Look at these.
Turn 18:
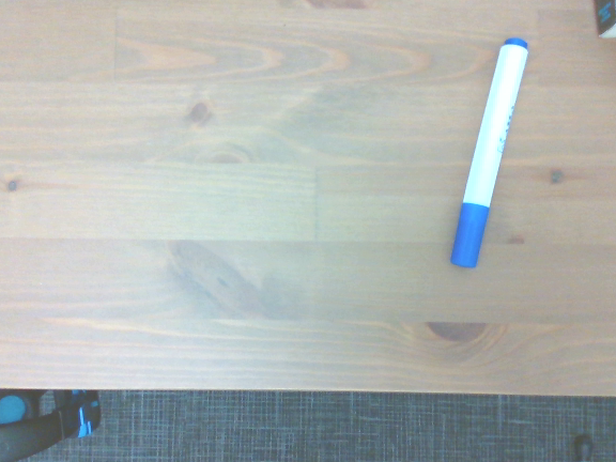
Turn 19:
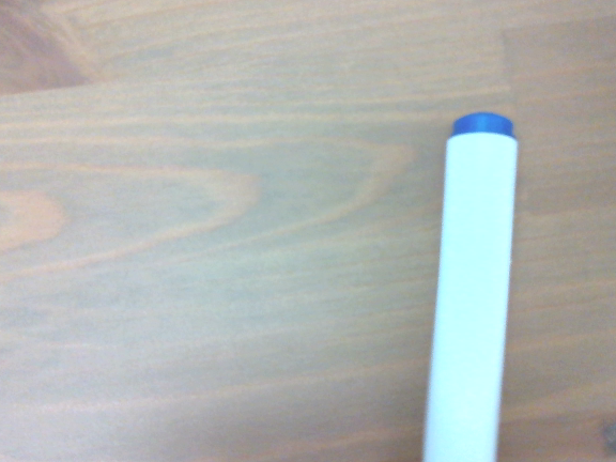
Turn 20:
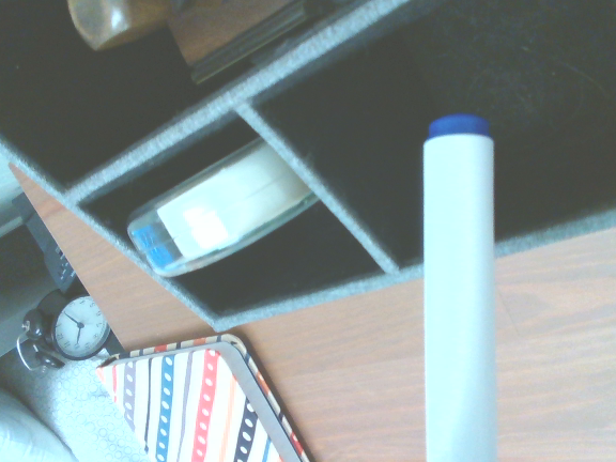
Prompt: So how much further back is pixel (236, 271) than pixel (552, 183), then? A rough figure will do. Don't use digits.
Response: six centimetres

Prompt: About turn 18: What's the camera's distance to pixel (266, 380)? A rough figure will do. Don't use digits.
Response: thirty-six centimetres

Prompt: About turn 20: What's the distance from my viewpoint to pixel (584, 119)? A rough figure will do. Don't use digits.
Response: twenty-two centimetres

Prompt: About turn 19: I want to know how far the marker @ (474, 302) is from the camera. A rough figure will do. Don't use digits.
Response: fifteen centimetres

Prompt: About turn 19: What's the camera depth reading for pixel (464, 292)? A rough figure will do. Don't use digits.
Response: fifteen centimetres

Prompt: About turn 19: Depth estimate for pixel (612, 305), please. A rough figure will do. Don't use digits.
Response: sixteen centimetres

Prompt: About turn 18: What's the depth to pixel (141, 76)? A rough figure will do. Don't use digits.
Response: thirty-eight centimetres

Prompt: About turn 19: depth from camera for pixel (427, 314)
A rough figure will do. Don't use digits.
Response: sixteen centimetres

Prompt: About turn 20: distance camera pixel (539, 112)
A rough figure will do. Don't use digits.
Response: twenty-three centimetres

